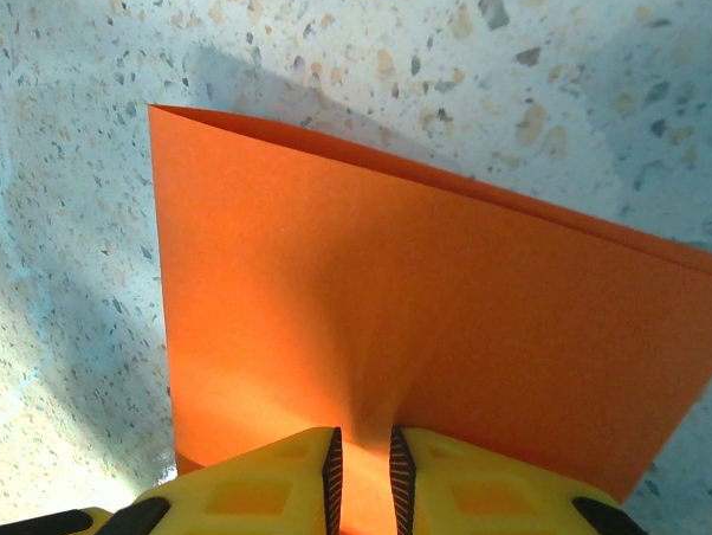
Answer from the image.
Let me know the depth of the spot at (480,446). Measure in inches. Digits only. Answer: 3.1
distance from camera to the spot at (304,207)? Measure in inches. Digits only. Answer: 3.2
So how far away from us is the spot at (18,101) in this picture? Measure in inches. Digits only. Answer: 5.2
What is the depth value of the spot at (298,271)? Measure in inches. Digits only. Answer: 3.4
Depth estimate for the spot at (285,146), please. Measure in inches. Digits only. Answer: 3.2
